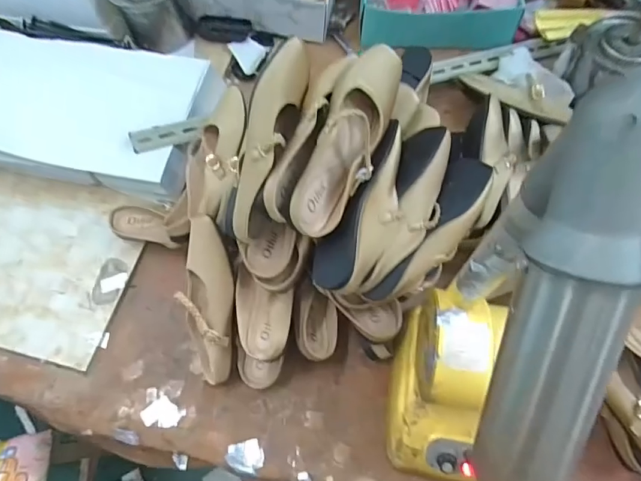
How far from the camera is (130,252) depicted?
687mm

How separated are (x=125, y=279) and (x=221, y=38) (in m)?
0.503

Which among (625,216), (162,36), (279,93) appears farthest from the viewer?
(162,36)

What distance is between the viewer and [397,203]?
493mm

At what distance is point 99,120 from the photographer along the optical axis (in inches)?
32.47

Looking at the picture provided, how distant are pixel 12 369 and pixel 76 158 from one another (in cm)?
34.9

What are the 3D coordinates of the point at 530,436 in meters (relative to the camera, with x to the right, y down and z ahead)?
(0.119, 0.112, 0.244)

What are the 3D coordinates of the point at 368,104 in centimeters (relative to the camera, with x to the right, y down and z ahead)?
(5.4, -15.3, 48.3)

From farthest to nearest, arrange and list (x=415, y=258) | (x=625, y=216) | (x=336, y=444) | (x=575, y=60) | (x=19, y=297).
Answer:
(x=575, y=60), (x=19, y=297), (x=336, y=444), (x=415, y=258), (x=625, y=216)

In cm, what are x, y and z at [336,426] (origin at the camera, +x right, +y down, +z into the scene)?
(2.2, 25.6, 59.4)

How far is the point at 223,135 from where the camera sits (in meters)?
0.621

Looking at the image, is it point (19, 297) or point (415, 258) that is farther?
point (19, 297)

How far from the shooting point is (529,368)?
9.26 inches

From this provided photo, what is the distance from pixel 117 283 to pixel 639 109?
67.3 centimetres

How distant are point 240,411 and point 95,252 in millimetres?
342

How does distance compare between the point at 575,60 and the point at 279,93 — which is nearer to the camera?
the point at 279,93

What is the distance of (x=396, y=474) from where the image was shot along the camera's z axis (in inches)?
21.87

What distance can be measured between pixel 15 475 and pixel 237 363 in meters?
0.490

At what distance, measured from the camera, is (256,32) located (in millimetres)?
850

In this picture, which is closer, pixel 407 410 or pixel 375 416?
pixel 407 410

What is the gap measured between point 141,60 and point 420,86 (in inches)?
20.85

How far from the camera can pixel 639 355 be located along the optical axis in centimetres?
53.8

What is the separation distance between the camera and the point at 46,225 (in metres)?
0.709
